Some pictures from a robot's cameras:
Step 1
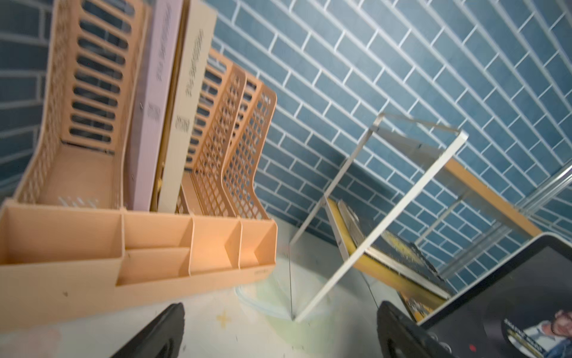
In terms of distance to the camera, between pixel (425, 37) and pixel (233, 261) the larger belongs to pixel (425, 37).
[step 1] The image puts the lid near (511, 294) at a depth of 24.2 cm.
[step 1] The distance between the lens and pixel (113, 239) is 21.7 cm.
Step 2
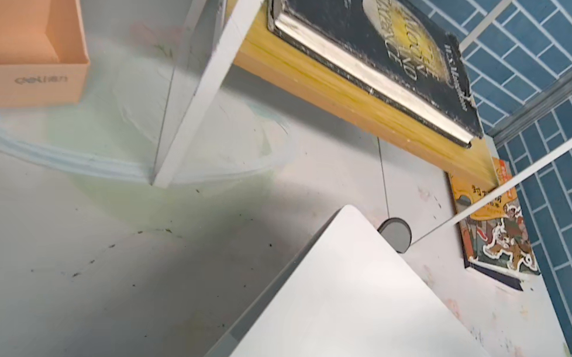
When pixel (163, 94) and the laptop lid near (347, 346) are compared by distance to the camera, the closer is the laptop lid near (347, 346).
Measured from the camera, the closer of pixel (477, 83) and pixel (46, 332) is pixel (46, 332).
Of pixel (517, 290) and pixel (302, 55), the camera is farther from pixel (517, 290).
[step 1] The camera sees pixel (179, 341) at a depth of 8.6 cm.
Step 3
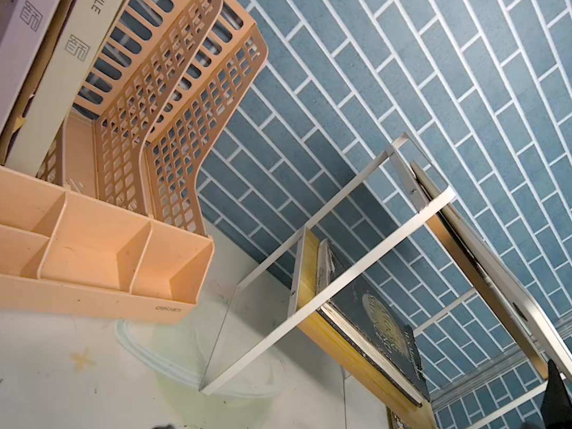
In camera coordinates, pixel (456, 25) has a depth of 51.1 cm.
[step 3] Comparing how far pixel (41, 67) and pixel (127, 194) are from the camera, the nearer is pixel (41, 67).
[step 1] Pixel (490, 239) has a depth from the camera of 72.0 cm.
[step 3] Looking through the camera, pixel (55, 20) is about 27.6 cm away.
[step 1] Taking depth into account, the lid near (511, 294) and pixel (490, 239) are 67.7 cm apart.
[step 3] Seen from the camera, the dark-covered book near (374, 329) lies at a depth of 43.1 cm.
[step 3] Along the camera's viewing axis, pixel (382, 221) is 70.3 cm out.
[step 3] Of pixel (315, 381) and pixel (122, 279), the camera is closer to pixel (122, 279).
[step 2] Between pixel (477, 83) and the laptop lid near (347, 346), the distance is 69.0 cm.
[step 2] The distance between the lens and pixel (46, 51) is 38.3 cm.
